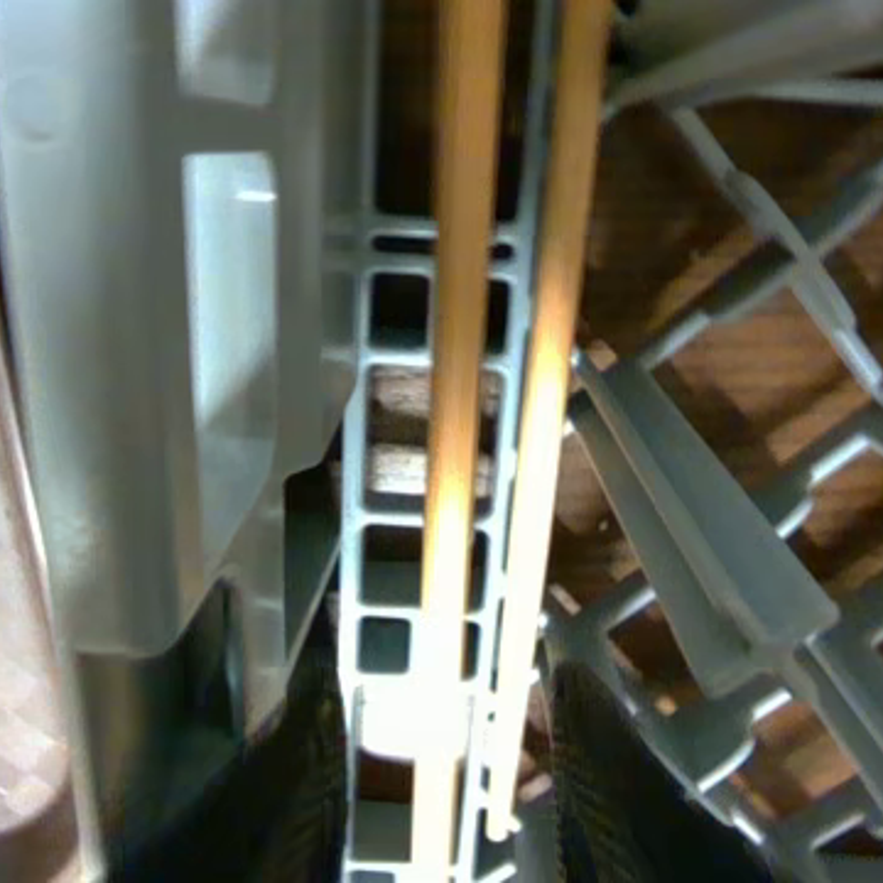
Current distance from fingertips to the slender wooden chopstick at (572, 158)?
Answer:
The slender wooden chopstick at (572, 158) is 79 millimetres away.
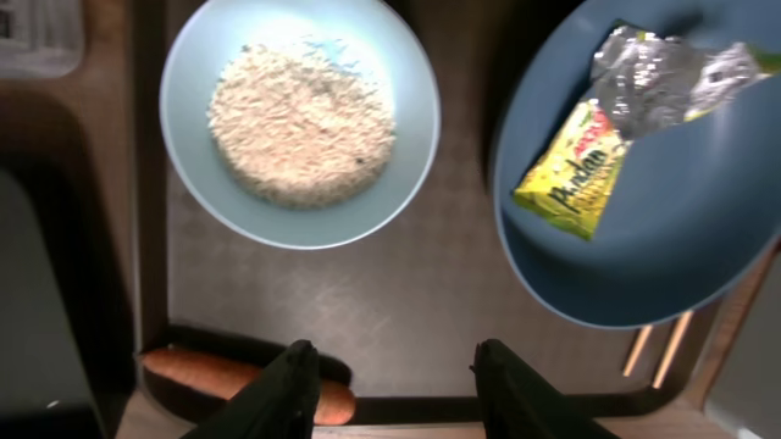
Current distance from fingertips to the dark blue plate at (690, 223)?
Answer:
The dark blue plate at (690, 223) is 269 millimetres away.
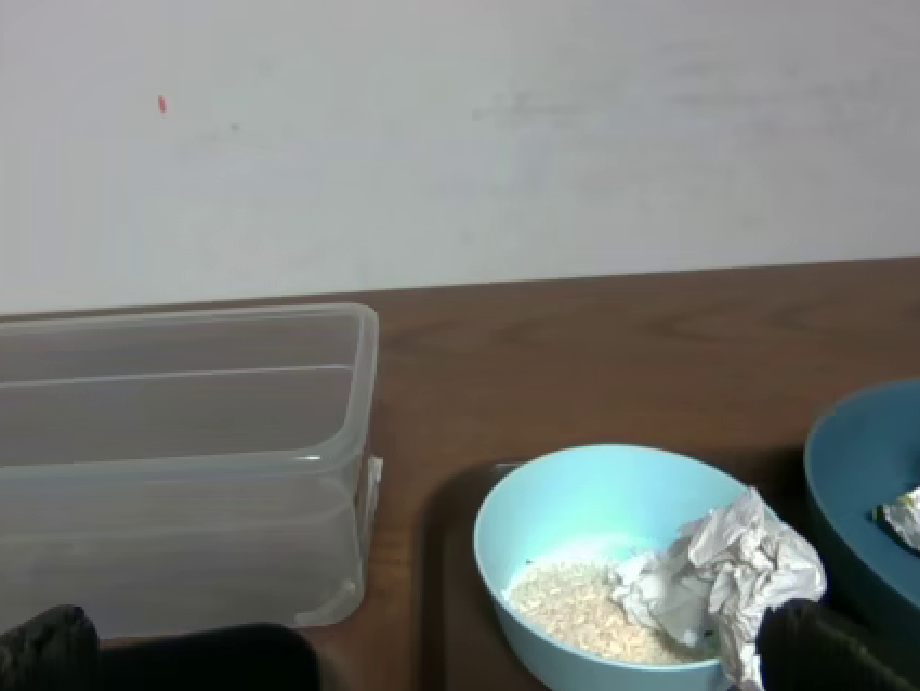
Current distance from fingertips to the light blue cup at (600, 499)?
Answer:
The light blue cup at (600, 499) is 253 millimetres away.
